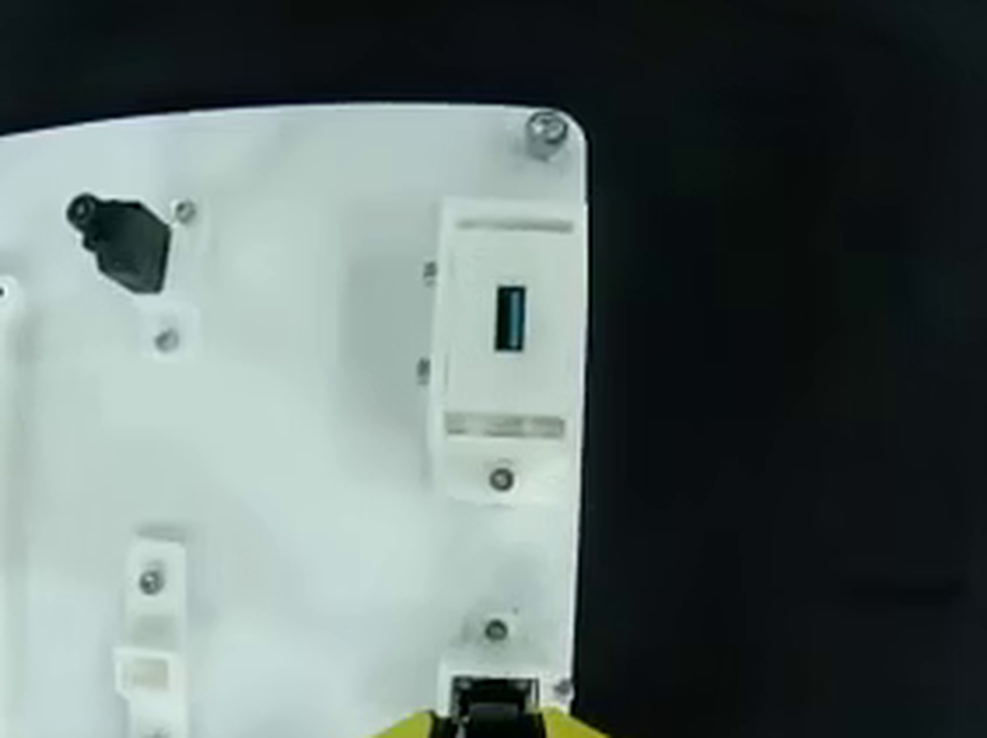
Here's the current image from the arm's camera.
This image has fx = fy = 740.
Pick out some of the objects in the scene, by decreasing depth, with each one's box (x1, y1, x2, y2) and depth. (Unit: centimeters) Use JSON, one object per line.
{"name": "metal peg", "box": [525, 112, 570, 161], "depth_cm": 15.7}
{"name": "black connector", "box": [66, 192, 172, 294], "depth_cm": 12.4}

